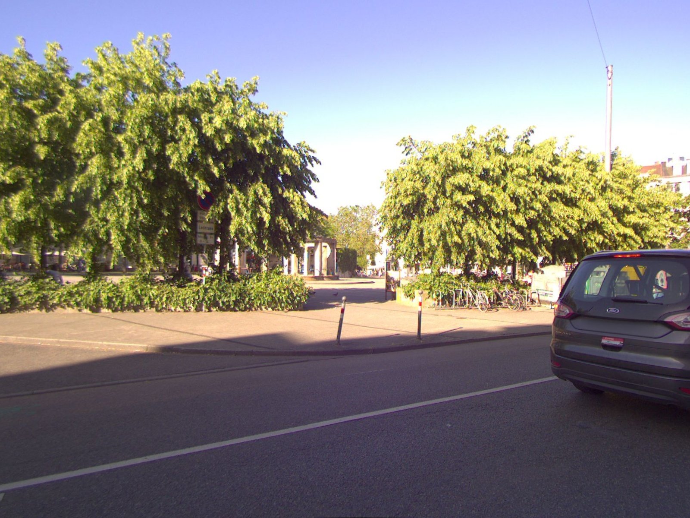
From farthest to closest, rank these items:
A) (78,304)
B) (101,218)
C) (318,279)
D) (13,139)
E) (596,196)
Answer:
1. (318,279)
2. (596,196)
3. (101,218)
4. (78,304)
5. (13,139)

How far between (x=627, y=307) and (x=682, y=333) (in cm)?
47

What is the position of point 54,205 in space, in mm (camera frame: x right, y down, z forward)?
(-8157, -1446, 12277)

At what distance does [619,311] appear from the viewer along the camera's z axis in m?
3.93

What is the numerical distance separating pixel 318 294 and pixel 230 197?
25.3 ft

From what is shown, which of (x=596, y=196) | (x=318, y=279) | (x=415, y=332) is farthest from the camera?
(x=318, y=279)

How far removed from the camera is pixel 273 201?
46.8 ft

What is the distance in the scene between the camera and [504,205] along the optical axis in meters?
15.6

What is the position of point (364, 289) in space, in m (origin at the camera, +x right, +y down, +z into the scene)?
(1.08, 1.62, 22.98)

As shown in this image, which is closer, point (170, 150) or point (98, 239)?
point (170, 150)

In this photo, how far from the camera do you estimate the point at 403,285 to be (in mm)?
16836

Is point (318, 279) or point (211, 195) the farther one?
point (318, 279)

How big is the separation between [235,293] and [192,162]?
4.08 m

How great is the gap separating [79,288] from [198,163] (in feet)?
16.4

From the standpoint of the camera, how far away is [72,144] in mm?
11407

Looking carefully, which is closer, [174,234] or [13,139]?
[13,139]

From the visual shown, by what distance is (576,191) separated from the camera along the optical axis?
58.8 feet

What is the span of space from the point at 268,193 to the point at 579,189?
44.5ft

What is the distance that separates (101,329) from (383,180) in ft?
38.2

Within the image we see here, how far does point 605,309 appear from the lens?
4053 mm

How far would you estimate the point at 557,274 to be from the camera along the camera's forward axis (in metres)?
4.75

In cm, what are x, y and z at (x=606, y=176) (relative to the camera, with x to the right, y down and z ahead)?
(1156, -351, 1836)

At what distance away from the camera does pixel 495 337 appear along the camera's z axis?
9.95 metres
